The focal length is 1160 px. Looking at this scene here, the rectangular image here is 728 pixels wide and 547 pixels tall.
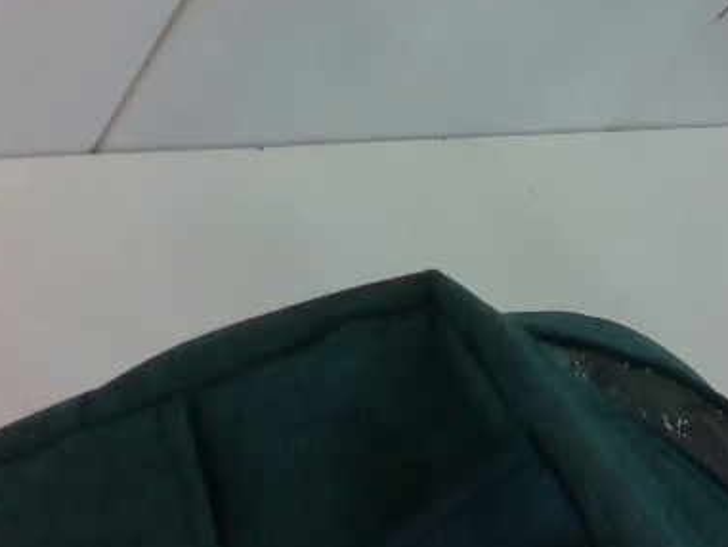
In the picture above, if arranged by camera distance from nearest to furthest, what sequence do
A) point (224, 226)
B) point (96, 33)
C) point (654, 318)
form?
1. point (96, 33)
2. point (224, 226)
3. point (654, 318)

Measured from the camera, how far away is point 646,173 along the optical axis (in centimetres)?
75.9

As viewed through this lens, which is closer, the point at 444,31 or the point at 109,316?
the point at 109,316

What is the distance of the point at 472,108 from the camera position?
2.082 ft

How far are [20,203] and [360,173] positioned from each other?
0.607 ft

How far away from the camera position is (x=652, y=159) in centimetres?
77.4

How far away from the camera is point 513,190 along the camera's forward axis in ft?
2.164

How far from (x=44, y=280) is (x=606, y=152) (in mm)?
415

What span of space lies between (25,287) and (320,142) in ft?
0.623

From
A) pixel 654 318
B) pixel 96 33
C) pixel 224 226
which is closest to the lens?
pixel 96 33

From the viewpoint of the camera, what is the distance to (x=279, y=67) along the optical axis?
508 mm

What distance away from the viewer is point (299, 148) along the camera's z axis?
0.574 m

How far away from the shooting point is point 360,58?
533 millimetres

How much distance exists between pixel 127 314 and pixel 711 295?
15.71 inches

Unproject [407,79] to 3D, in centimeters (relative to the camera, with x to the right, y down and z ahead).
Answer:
(2.2, -9.6, 57.1)

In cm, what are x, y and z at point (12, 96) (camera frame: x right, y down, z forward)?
(-12.9, -6.5, 43.9)

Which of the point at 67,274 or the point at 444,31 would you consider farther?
the point at 444,31

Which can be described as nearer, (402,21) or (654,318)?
(402,21)

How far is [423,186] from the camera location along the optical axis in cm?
61.4

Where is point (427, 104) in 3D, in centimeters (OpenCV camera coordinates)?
(3.3, -8.9, 60.6)

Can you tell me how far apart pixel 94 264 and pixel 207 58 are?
95 mm

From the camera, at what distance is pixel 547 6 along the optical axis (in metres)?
0.573

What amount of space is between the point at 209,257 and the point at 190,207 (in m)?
0.026
